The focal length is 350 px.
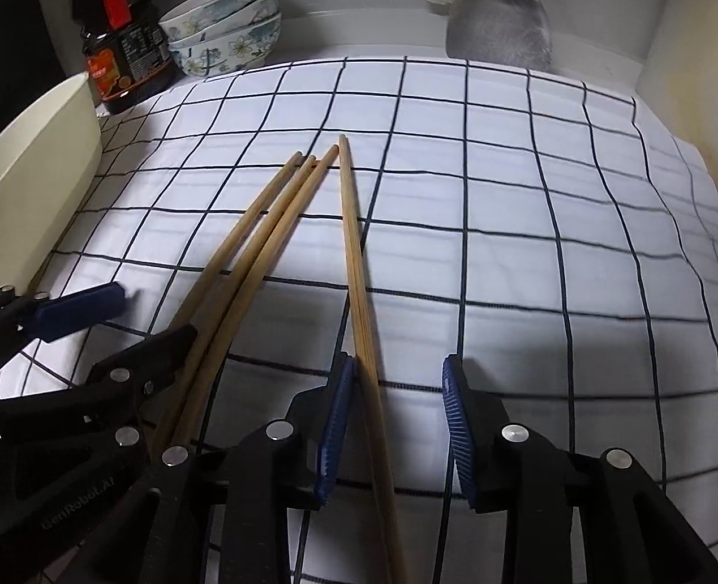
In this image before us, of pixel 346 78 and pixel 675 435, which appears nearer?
pixel 675 435

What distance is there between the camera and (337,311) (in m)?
0.144

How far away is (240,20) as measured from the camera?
221mm

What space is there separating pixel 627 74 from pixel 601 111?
0.595 ft

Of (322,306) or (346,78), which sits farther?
(346,78)

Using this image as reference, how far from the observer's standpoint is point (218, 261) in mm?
161

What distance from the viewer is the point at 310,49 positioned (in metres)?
0.317

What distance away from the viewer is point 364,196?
178mm

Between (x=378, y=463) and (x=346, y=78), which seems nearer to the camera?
(x=378, y=463)

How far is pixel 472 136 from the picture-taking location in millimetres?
200

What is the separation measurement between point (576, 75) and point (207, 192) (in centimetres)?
38.5

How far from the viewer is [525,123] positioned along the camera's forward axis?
0.200 meters

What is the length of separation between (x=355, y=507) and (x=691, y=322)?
179mm

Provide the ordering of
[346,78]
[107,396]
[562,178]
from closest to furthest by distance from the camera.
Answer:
[107,396] → [562,178] → [346,78]

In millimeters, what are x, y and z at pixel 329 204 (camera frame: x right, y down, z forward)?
(-16, -45, 176)

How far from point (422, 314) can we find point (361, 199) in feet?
0.236

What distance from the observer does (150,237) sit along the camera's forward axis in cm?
17.9

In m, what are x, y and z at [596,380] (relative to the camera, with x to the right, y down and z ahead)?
(0.096, 0.037, 0.115)

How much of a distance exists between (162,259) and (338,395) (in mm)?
132

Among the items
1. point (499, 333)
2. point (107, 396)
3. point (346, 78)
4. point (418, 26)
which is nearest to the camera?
point (107, 396)

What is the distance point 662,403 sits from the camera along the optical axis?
0.338 feet

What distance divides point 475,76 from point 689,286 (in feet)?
0.668

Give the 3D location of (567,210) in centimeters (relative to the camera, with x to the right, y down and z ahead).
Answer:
(11.2, -4.5, 16.1)
